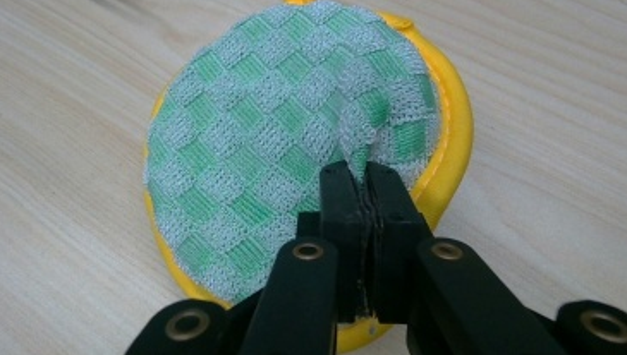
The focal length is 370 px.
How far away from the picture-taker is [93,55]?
19.6cm

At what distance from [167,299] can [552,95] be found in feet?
0.632

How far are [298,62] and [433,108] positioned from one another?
0.046 m

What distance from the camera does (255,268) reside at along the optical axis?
0.108 m

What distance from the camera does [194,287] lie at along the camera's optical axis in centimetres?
12.7

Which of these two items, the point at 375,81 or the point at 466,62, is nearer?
the point at 375,81

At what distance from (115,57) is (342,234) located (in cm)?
17.7

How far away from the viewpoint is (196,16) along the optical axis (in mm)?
199

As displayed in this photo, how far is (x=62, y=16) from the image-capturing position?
20.6 cm

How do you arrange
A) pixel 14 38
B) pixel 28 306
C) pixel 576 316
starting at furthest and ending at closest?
pixel 14 38
pixel 28 306
pixel 576 316

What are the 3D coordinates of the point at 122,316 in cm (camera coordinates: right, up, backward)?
(-7.7, -5.6, -15.4)

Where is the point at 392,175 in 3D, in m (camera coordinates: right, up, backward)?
(0.020, 0.000, -0.094)

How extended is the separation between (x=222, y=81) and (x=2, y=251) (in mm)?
128

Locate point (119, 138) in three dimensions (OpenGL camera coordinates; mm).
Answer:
(-92, 19, -179)

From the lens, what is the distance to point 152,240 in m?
0.162

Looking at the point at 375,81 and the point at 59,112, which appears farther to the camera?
the point at 59,112

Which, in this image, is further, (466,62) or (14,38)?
(14,38)

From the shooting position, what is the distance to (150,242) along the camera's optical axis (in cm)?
16.2

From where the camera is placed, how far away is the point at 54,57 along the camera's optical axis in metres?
0.197

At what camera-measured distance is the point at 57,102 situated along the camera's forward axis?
0.618ft

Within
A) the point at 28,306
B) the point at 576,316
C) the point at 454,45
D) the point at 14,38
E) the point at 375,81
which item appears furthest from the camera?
the point at 14,38

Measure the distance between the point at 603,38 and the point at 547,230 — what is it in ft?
0.346
